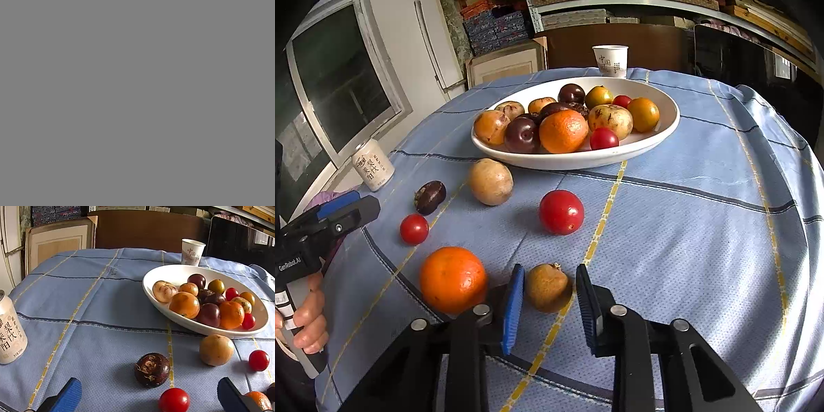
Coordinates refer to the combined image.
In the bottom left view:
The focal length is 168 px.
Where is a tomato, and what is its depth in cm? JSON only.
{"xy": [174, 403], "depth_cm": 14.5}
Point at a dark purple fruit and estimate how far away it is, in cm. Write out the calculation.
Pixel: (152, 369)
Edges: (152, 352), (152, 388)
Apparent size = 388 - 352 = 36 px
Real size ≈ 4.0 cm
Distance = focal length * real size / apparent size = 168 * 4.0 / 36 = 18.7 cm
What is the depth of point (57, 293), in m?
0.308
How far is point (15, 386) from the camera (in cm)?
15.3
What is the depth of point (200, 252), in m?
0.437
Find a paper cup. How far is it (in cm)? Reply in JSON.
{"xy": [192, 252], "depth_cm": 43.3}
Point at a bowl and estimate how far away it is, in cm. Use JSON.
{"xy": [152, 293], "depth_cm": 27.8}
